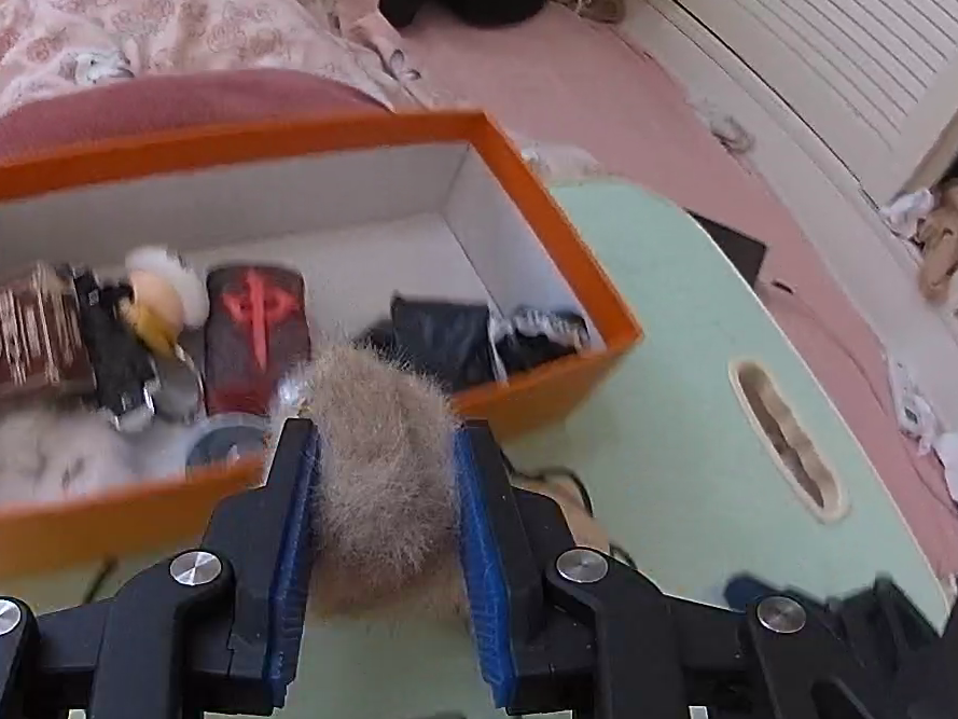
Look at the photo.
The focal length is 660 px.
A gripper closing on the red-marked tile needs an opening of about 39 millimeters.
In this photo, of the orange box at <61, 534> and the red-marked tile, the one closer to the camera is the orange box.
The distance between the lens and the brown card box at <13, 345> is 204 millimeters.
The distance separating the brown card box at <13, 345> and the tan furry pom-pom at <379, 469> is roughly 160 millimeters.
